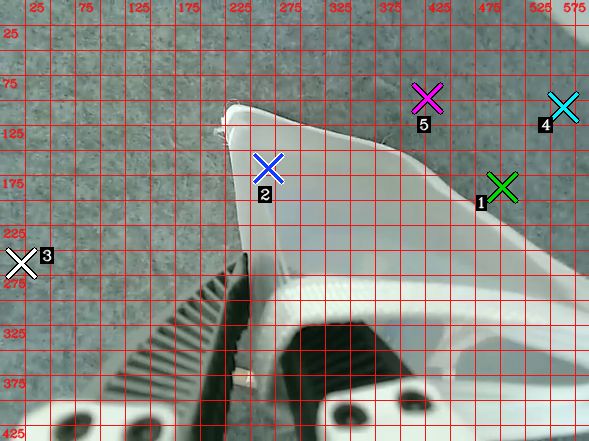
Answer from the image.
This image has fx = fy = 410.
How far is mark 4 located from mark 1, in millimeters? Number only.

100

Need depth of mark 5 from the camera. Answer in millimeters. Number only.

332

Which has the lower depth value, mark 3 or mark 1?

mark 3

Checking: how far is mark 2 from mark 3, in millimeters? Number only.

163

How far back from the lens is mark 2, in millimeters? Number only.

272

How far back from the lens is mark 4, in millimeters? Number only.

372

